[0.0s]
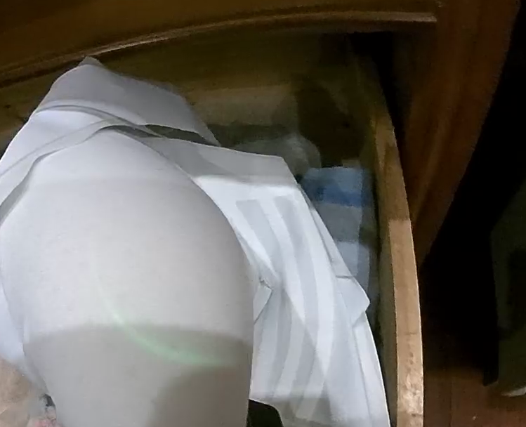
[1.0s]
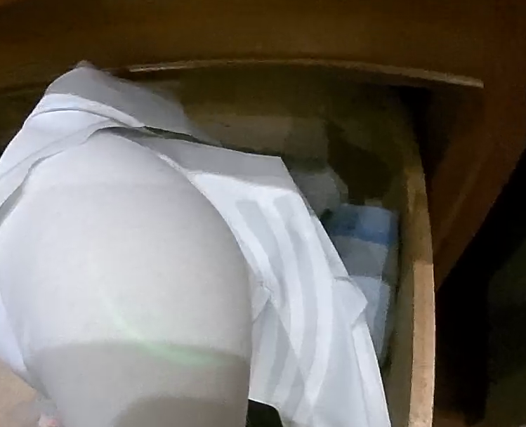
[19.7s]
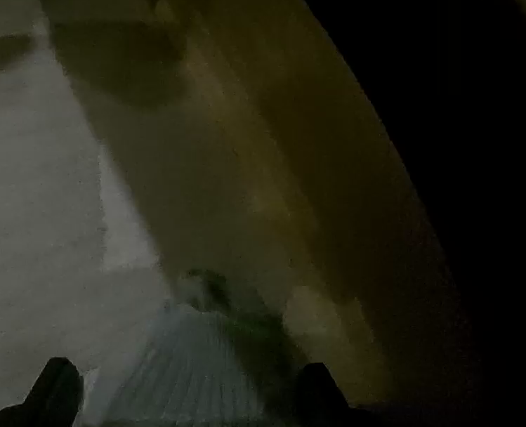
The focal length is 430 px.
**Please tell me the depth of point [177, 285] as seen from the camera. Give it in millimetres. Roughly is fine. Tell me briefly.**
169 millimetres, roughly.

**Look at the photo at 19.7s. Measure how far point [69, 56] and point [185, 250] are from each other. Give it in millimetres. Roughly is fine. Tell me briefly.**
Roughly 103 millimetres in a straight line.

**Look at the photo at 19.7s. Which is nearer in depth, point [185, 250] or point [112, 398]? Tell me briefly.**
Point [112, 398].

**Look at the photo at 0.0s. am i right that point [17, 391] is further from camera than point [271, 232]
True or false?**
True

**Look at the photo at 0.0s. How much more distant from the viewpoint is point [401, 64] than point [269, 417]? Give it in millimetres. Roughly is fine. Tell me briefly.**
About 88 millimetres.

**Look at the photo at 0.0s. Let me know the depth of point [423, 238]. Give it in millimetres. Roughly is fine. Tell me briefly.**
Somewhere near 256 millimetres.

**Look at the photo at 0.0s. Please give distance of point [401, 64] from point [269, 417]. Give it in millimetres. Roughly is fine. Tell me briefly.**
They're about 157 millimetres apart.

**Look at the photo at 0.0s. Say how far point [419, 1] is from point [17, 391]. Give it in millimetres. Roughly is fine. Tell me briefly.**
293 millimetres or so.

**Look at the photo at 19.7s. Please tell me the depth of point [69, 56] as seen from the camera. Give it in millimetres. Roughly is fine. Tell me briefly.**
I'd say 174 millimetres.

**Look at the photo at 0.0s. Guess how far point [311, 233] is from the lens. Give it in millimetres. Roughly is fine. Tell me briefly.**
It's roughly 152 millimetres from the lens.

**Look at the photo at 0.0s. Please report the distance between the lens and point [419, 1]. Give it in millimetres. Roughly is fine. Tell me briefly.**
I'd estimate 123 millimetres.

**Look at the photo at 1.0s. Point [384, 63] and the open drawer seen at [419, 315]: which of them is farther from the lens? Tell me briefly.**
That would be the open drawer seen at [419, 315].

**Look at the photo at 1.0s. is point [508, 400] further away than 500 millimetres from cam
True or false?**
False

